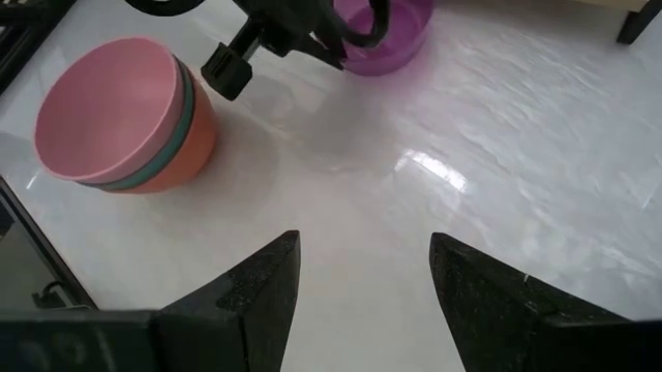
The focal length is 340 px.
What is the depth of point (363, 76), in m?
0.35
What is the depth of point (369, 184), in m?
0.32
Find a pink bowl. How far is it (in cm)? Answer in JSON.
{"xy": [114, 103], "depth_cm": 34.1}
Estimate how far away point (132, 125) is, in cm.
35.0
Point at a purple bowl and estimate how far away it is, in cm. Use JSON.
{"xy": [375, 61], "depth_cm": 32.6}
